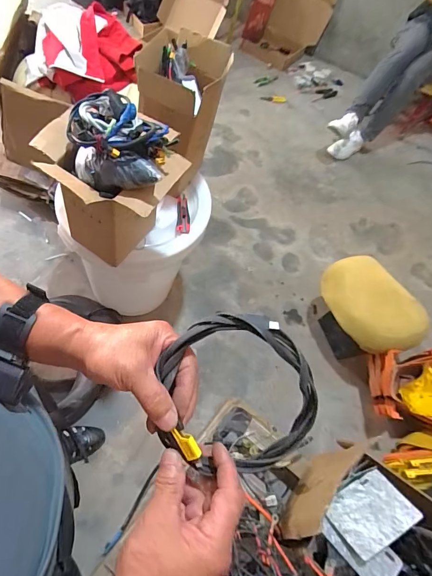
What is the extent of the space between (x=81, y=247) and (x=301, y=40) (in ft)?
7.424

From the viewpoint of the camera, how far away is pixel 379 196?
2055 millimetres

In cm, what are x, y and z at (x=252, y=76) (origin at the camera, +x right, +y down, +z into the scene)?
(18.2, -135.2, 230.5)

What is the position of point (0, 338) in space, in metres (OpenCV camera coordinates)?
(-0.209, 0.047, 0.309)

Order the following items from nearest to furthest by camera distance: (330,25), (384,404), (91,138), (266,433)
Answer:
(91,138) < (266,433) < (384,404) < (330,25)

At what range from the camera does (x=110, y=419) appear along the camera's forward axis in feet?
4.103

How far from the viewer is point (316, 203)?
1.901 m

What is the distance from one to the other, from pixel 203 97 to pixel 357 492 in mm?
1002

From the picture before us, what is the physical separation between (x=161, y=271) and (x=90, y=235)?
0.237m

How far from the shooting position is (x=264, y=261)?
1.684 metres

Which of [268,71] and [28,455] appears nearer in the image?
[28,455]

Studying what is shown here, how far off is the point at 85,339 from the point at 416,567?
3.406ft

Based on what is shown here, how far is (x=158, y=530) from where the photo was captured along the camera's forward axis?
0.924ft

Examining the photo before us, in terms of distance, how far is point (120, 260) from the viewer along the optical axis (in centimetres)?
90.5

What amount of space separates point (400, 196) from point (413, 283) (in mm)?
538

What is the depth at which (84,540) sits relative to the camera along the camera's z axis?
3.344 ft

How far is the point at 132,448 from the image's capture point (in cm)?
121.4

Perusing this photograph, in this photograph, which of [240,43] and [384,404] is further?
[240,43]

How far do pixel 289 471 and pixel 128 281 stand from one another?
775mm

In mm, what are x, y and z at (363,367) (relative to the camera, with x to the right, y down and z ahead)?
(508, 287, 1496)

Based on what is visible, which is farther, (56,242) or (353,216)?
(353,216)

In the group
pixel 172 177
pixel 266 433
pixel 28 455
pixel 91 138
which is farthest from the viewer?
pixel 266 433

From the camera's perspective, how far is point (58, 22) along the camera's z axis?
105.4cm
